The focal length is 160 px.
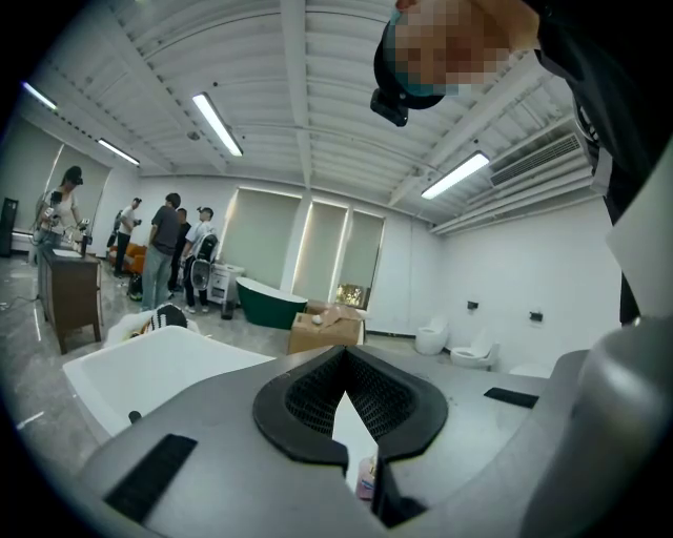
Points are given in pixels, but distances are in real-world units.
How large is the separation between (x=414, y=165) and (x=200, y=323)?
12.681 ft

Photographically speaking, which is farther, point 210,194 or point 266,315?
point 210,194

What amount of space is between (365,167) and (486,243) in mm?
2527

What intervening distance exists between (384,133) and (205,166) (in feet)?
12.699

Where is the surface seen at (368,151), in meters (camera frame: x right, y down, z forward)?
(0.419, -1.681, 1.969)

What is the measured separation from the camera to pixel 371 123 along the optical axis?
1.463 m

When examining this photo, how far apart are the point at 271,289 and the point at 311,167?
7.719 feet

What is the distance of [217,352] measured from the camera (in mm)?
688

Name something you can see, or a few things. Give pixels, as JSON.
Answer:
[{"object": "tub", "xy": [157, 368]}]

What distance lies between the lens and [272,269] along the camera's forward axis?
9.969 feet

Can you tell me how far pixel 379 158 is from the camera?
204.5 cm

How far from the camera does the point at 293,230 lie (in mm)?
3064

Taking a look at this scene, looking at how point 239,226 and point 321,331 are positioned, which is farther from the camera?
point 239,226

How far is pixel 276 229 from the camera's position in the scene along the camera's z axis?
3.075 metres

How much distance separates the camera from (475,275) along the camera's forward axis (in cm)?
235.9

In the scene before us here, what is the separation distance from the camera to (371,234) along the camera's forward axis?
10.895ft

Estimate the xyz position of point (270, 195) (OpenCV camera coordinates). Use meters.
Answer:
(-1.481, -1.559, 3.092)

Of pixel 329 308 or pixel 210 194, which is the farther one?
pixel 210 194
